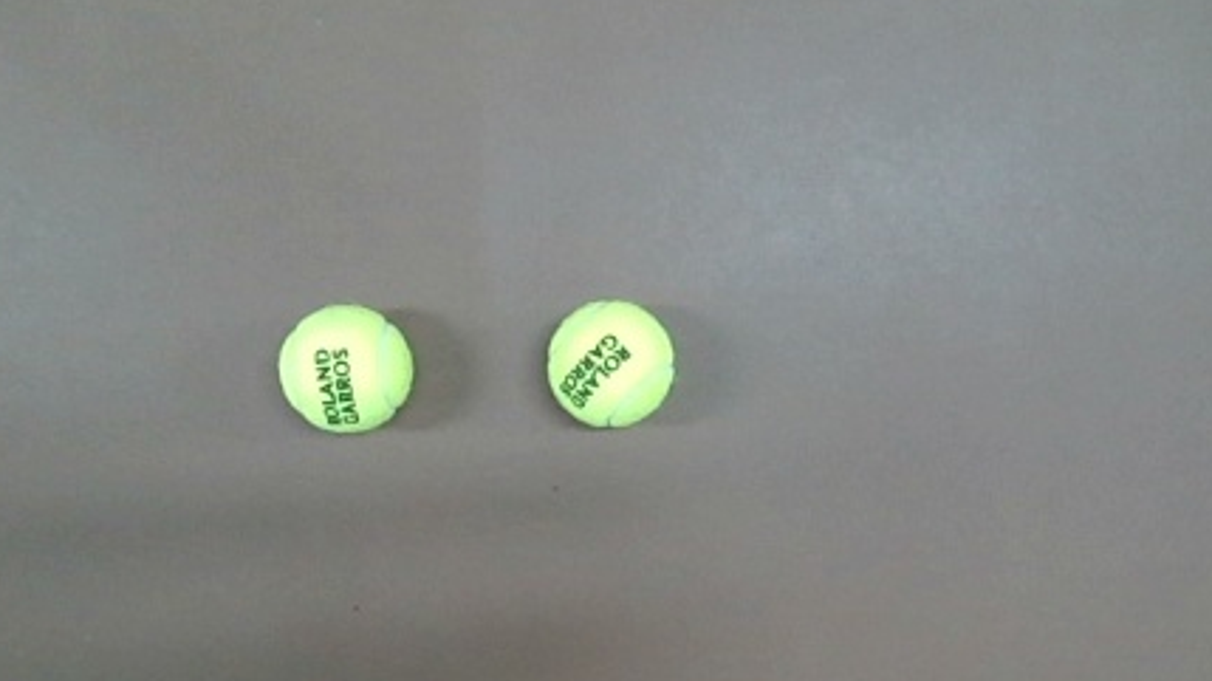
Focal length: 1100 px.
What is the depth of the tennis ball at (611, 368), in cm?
57.2
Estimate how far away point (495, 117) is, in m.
0.606
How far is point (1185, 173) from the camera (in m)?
0.616
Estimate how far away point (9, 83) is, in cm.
59.9
